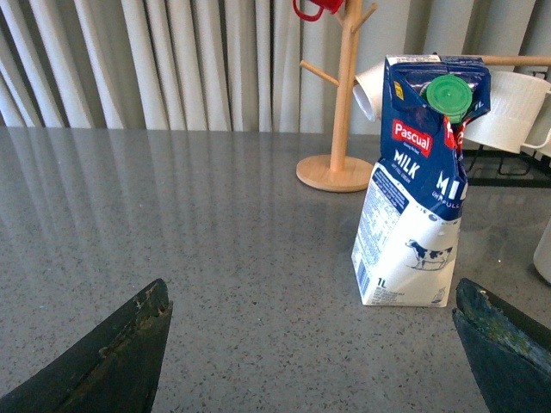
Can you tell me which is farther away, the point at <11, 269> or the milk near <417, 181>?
point at <11, 269>
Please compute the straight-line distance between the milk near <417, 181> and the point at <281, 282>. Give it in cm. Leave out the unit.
15.3
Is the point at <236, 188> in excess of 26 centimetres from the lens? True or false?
True
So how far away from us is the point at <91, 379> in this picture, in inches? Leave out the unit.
2.5
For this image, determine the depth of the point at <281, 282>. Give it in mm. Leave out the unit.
325
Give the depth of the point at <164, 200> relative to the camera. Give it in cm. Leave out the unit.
46.8
